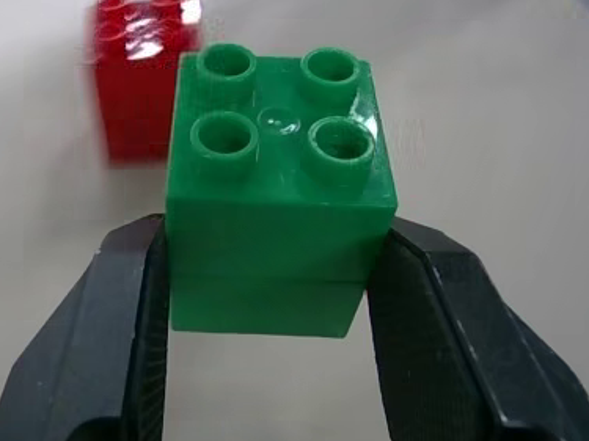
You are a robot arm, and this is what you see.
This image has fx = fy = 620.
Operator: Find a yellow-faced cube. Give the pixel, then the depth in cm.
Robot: I'd need a view that shows the yellow-faced cube, and this one doesn't.
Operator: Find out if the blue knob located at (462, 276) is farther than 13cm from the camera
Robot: I can't spot any blue knob.
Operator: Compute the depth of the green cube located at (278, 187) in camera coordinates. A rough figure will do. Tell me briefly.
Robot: Around 9cm.
